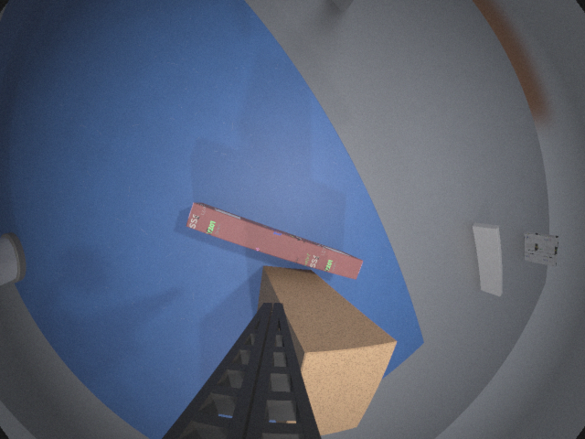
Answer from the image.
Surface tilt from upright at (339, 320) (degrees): 0
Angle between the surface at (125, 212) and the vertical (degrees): 90
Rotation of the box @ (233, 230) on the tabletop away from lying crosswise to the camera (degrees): 20
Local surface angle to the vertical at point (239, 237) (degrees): 90
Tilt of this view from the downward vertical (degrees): 15
